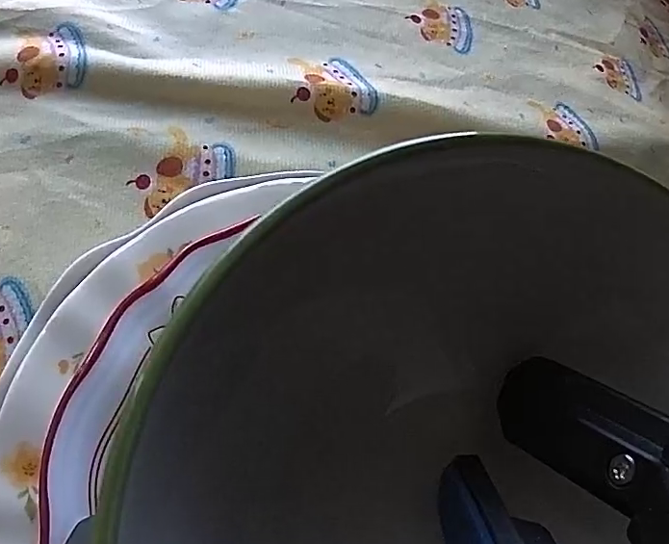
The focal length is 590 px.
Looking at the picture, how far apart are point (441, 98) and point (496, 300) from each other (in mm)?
170

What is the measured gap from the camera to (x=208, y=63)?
22.9cm

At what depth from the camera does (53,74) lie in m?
0.207

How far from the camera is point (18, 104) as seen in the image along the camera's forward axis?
0.659 feet

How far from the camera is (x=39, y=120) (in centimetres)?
20.1

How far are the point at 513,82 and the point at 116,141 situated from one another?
190mm

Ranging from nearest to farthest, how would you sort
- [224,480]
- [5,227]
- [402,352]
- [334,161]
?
[224,480] → [402,352] → [5,227] → [334,161]

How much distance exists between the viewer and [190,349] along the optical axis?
2.68 inches

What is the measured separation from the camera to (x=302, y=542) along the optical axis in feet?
0.321

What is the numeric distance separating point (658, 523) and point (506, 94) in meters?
0.243

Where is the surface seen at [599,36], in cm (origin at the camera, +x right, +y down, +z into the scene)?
(16.7, -15.1, 32.7)

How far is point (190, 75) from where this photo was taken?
8.74 inches

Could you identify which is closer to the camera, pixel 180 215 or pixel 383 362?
pixel 383 362

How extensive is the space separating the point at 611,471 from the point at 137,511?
0.235 feet

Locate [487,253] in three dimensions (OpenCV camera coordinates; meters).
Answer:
(0.026, -0.003, 0.100)

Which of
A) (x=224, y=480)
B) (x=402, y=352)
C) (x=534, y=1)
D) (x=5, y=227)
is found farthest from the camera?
(x=534, y=1)

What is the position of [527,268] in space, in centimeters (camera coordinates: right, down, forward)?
(3.5, -0.1, 10.3)

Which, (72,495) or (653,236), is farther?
(72,495)

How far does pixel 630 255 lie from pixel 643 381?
2.9cm

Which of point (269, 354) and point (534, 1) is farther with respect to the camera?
point (534, 1)

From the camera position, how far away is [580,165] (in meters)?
0.088

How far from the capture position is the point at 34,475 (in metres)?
0.123

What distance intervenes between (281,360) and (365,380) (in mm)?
21
